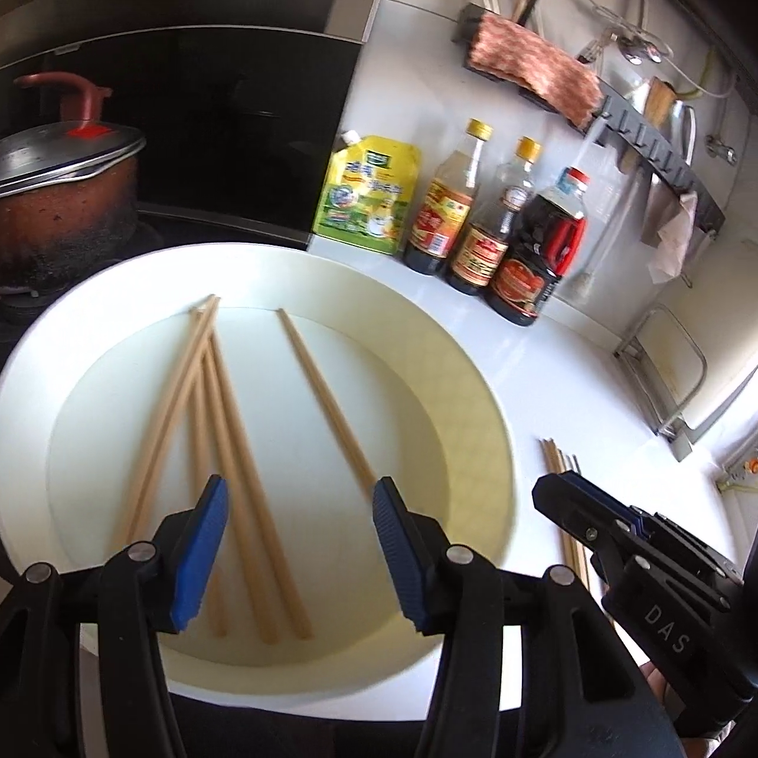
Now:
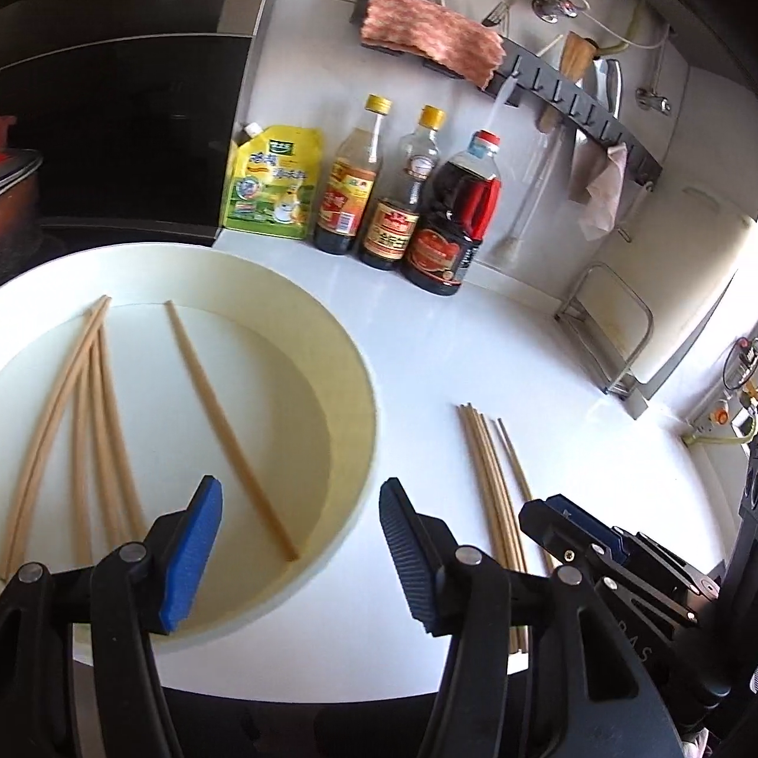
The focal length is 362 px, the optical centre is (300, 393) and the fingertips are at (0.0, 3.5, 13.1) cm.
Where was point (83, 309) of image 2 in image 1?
[189, 306]
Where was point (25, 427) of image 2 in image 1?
[124, 424]
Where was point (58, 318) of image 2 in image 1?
[161, 313]
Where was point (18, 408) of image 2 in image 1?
[116, 403]
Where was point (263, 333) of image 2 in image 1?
[379, 354]
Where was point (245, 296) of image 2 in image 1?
[364, 314]
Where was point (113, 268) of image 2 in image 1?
[225, 267]
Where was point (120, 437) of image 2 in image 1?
[244, 447]
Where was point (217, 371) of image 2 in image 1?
[339, 389]
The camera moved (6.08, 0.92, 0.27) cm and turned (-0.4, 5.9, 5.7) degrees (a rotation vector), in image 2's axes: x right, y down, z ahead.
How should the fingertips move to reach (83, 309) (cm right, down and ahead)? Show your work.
Match in image 1: (189, 306)
Lens distortion: too large to triangulate
Estimated depth ≈ 26.5 cm
Right of the camera ≈ -18.7 cm
Down from the camera ≈ -7.2 cm
From the fingertips = (right, down, depth) - fingertips = (-18.7, -7.2, 26.5) - (0.0, 3.5, 13.1) = (-18.7, -10.7, 13.4) cm
Between the fingers? no
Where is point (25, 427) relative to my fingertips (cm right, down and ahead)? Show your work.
Match in image 1: (124, 424)
Lens distortion: too large to triangulate
Estimated depth ≈ 18.9 cm
Right of the camera ≈ -18.4 cm
Down from the camera ≈ 2.3 cm
From the fingertips = (right, down, depth) - fingertips = (-18.4, 2.3, 18.9) - (0.0, 3.5, 13.1) = (-18.4, -1.2, 5.8) cm
Between the fingers? no
